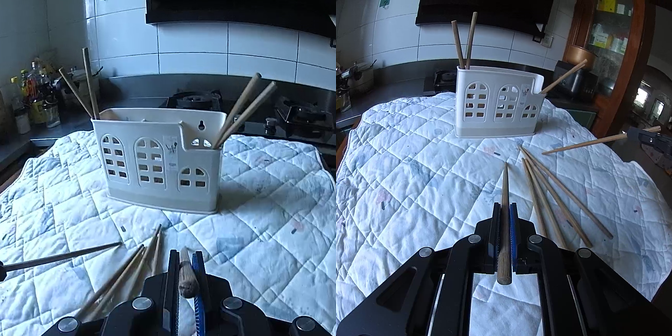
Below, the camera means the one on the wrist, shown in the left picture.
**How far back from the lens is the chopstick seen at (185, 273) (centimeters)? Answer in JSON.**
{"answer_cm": 9.5}

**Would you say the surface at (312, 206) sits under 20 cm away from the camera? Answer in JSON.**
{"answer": false}

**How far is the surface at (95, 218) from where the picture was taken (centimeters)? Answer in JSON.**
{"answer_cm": 36.2}

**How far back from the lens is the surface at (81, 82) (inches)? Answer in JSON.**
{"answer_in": 39.6}

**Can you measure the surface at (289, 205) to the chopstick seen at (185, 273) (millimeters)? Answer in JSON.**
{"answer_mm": 329}

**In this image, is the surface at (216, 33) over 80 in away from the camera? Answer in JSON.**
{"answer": false}

